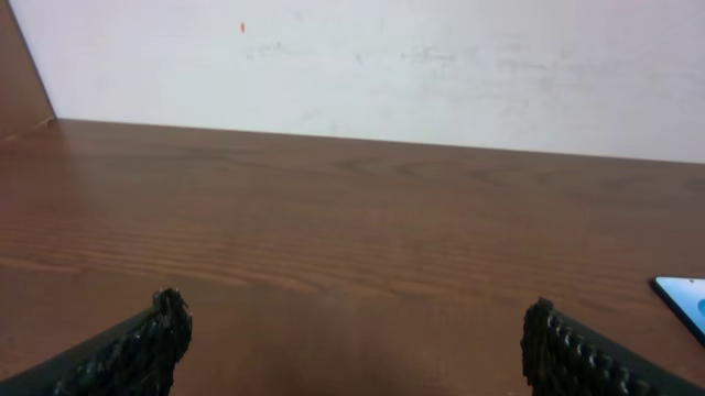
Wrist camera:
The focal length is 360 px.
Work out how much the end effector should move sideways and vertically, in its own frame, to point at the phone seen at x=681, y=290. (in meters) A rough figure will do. 0.31 right, 0.15 down
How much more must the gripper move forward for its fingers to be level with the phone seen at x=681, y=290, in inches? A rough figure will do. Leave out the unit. 7
